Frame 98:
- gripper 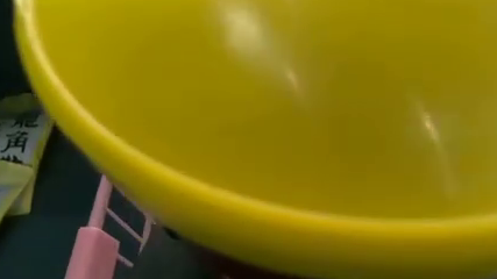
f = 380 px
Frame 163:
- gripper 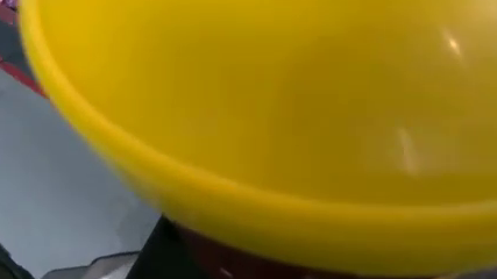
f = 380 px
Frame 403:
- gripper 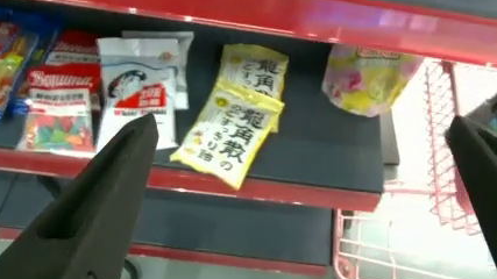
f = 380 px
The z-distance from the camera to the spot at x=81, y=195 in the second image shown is 51.7 inches.
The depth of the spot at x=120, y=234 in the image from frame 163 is 48.3 inches.
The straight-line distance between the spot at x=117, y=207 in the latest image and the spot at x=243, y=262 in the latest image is 38.0 inches.
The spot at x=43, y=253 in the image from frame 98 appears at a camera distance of 18.3 inches.
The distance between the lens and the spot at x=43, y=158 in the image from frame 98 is 21.4 inches.
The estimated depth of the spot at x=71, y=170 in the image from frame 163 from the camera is 53.5 inches.
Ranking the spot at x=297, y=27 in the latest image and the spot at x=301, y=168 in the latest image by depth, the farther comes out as the spot at x=301, y=168 in the latest image.
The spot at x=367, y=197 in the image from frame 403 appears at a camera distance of 26.7 inches.
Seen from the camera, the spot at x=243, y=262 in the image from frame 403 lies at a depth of 39.7 inches.
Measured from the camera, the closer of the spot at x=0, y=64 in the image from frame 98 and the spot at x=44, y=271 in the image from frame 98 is the spot at x=44, y=271 in the image from frame 98.
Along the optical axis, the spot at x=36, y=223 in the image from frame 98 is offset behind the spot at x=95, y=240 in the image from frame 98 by 10.5 inches.
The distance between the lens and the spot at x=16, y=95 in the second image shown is 59.1 inches.
